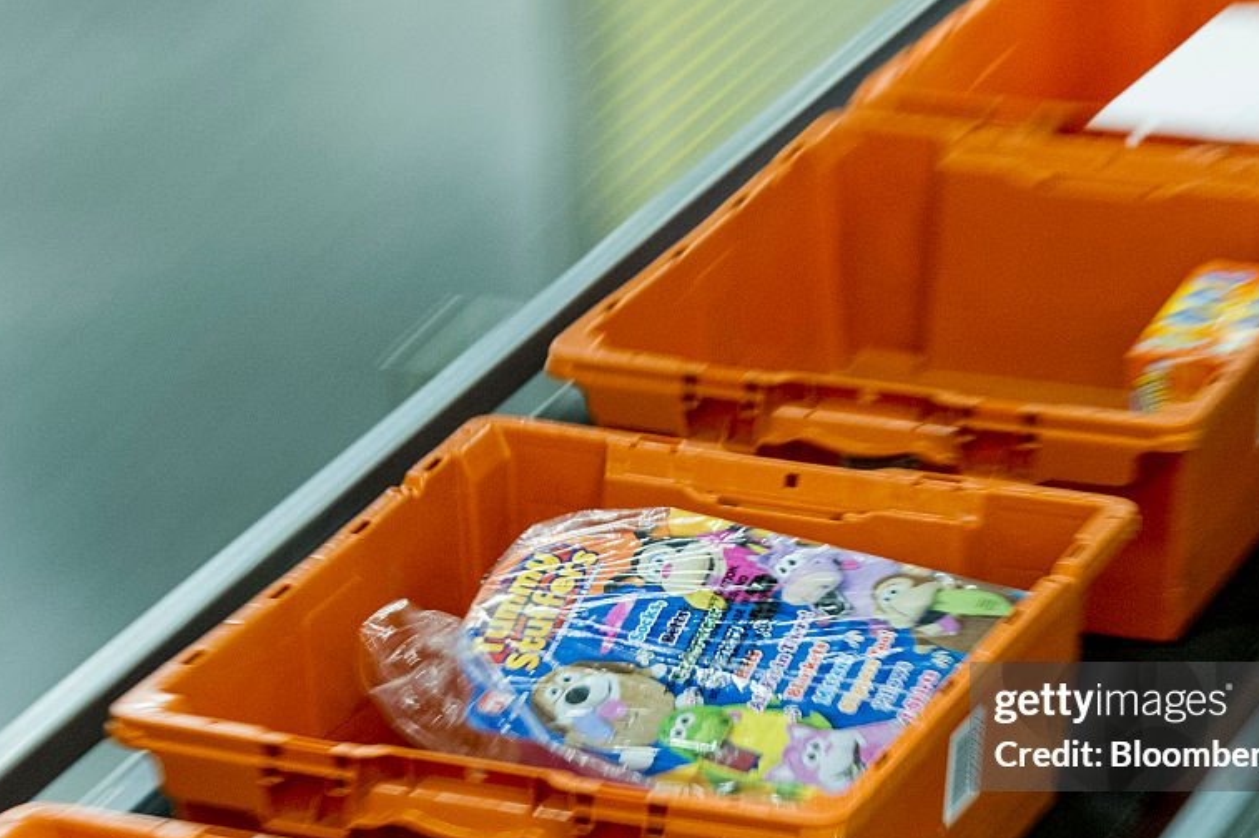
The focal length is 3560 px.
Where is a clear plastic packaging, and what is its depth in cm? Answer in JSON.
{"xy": [681, 657], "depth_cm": 202.2}
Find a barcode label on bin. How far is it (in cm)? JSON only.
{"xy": [963, 765], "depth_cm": 192.8}
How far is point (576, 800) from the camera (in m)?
1.847
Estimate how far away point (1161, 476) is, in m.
2.141
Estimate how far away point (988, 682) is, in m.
1.932
